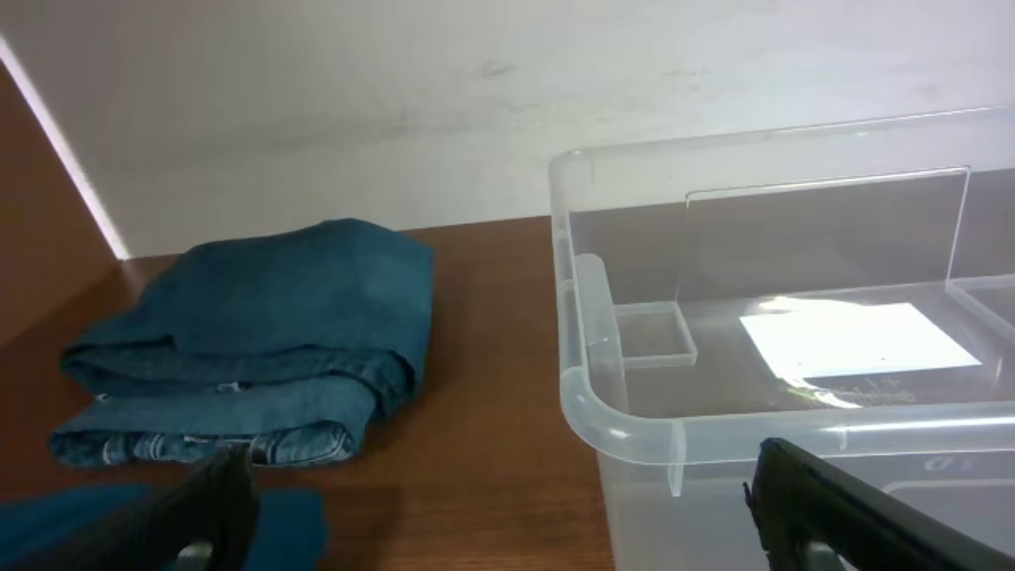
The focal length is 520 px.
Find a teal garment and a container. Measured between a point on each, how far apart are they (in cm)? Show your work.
Teal garment: pixel (262, 354), depth ≈ 35.6 cm
Container: pixel (787, 259), depth ≈ 39.8 cm
Difference in the image plane ≈ 39.4 cm
Depth difference = 39.8 - 35.6 = 4.2 cm
Straight-line distance = sqrt(difference in the image plane^2 + depth difference^2) = sqrt(39.4^2 + 4.2^2) = 39.6 cm
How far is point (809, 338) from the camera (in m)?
0.361
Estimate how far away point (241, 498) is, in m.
0.090
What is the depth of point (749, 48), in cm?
52.5
